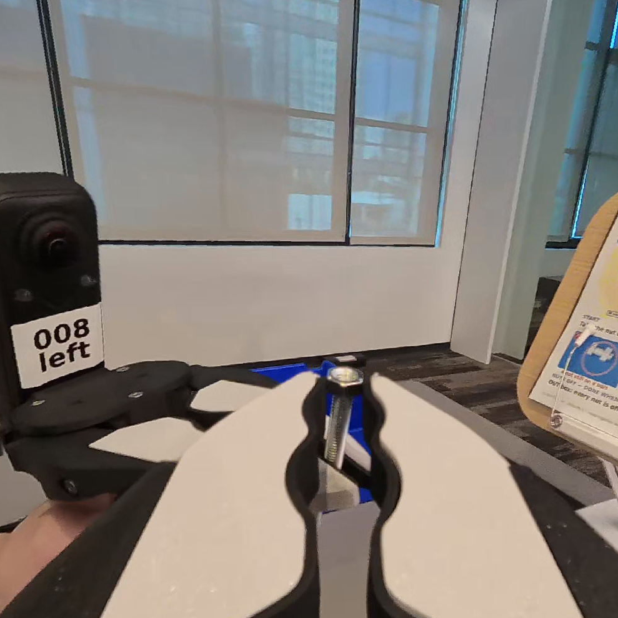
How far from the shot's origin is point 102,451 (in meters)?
0.164

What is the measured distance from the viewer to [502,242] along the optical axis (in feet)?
11.119

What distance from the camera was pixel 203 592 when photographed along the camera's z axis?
0.064 m

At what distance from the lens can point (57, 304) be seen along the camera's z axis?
8.52 inches

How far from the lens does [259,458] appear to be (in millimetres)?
92

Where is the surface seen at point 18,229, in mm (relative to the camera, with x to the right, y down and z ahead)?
(-101, -23, 197)

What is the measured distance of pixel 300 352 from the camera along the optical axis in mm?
3319

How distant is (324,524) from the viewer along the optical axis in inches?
19.21

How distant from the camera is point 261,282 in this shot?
313.8 cm

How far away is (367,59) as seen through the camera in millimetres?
3283
